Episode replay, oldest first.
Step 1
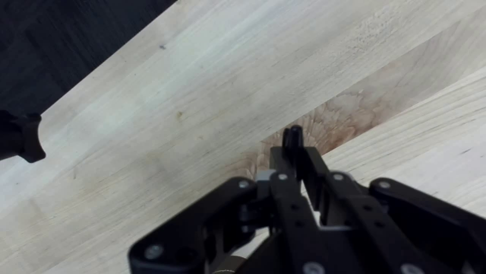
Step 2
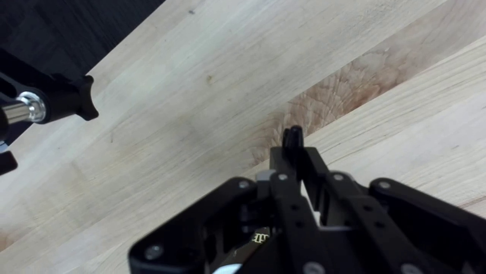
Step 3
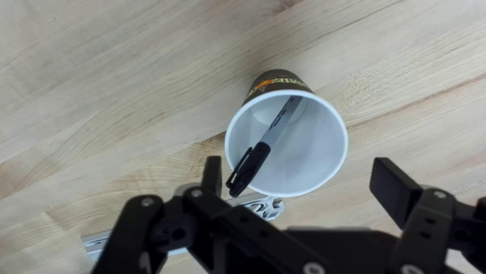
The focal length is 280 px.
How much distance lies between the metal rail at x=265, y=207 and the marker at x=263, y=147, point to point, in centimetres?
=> 14.7
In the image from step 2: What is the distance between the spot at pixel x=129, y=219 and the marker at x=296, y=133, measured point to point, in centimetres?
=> 30.1
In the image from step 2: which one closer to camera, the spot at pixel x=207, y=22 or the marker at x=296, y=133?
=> marker at x=296, y=133
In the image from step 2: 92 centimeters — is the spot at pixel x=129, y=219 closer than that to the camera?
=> Yes
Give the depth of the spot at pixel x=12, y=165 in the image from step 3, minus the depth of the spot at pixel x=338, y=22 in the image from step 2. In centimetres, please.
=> 10.1
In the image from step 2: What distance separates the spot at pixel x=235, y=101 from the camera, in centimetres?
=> 29.6
